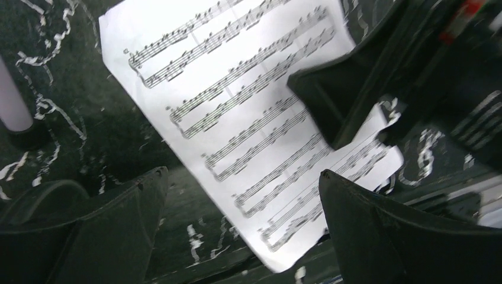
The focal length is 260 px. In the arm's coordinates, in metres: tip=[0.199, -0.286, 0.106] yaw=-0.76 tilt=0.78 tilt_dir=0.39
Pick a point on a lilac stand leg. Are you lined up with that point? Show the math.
Lilac stand leg: at (12, 100)
Going straight down, the gripper lands at: (206, 147)
Offset right in the picture ≈ -0.136 m
Offset up in the picture ≈ 0.042 m
Picture right, in the arm's axes = (cos(yaw), sin(yaw)) = (cos(-0.76), sin(-0.76)) = (0.725, -0.689)
Picture up, in the arm's axes = (-sin(yaw), cos(yaw)) = (0.689, 0.725)
Move = offset right × picture right + offset up × picture up = -0.136 × (0.725, -0.689) + 0.042 × (0.689, 0.725) = (-0.070, 0.124) m
Goal = tip + move = (0.199, -0.286) + (-0.070, 0.124) = (0.129, -0.162) m
Length of the move = √((-0.070)² + 0.124²) = 0.142 m
Lined up (within 0.02 m)? 0.142 ≥ 0.02, so no
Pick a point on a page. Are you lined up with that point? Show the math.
Page: at (237, 106)
Going straight down, the gripper lands at: (206, 147)
Offset right in the picture ≈ 0.028 m
Offset up in the picture ≈ 0.035 m
Picture right, in the arm's axes = (cos(yaw), sin(yaw)) = (cos(-0.76), sin(-0.76)) = (0.725, -0.689)
Picture up, in the arm's axes = (-sin(yaw), cos(yaw)) = (0.689, 0.725)
Move = offset right × picture right + offset up × picture up = 0.028 × (0.725, -0.689) + 0.035 × (0.689, 0.725) = (0.044, 0.006) m
Goal = tip + move = (0.199, -0.286) + (0.044, 0.006) = (0.243, -0.280) m
Length of the move = √(0.044² + 0.006²) = 0.044 m
Lined up (within 0.02 m)? 0.044 ≥ 0.02, so no
